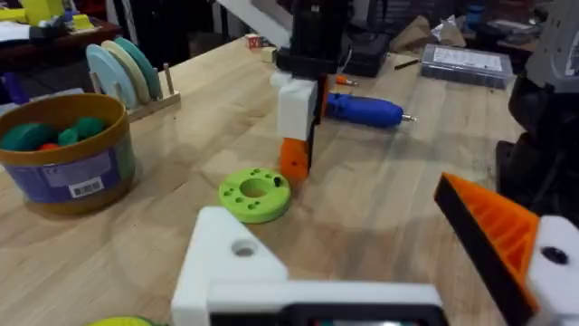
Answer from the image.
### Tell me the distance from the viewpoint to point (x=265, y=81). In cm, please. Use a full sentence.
The camera sees point (x=265, y=81) at a depth of 74.8 centimetres.

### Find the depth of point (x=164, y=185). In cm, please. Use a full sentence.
Point (x=164, y=185) sits 44.3 centimetres from the camera.

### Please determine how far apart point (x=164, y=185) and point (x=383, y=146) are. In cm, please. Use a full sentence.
As the crow flies, point (x=164, y=185) to point (x=383, y=146) is 33.9 centimetres.

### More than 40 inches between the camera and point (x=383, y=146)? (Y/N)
N

